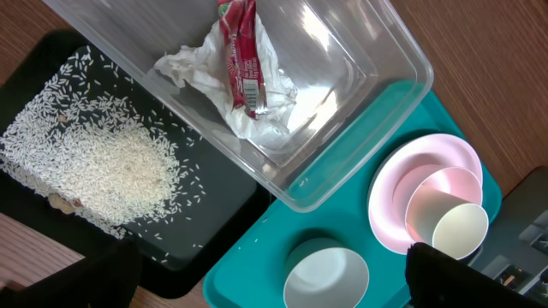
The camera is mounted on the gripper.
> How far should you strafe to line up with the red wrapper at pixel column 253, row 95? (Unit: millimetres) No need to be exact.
22 to the left
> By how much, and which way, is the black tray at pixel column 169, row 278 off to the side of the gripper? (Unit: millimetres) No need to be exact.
136 to the left
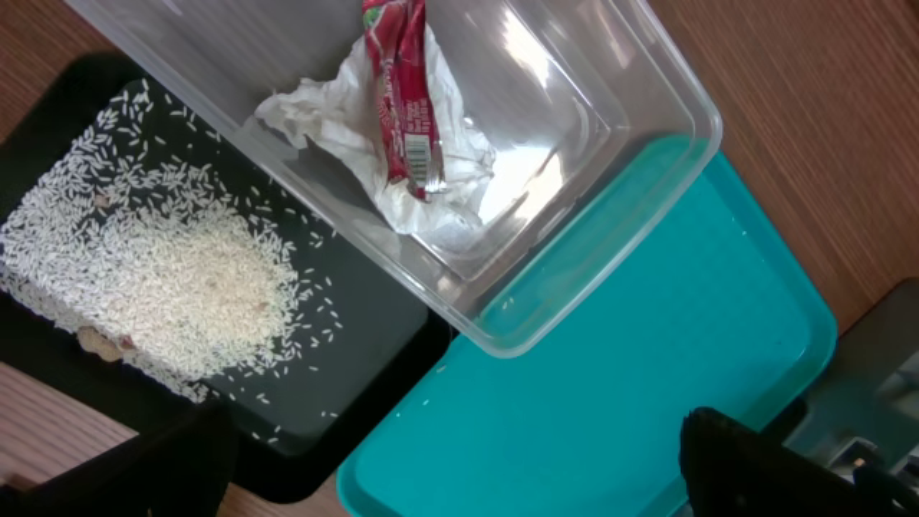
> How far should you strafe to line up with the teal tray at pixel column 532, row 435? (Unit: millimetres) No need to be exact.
62 to the right
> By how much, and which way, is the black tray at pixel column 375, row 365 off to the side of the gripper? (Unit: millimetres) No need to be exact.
67 to the left
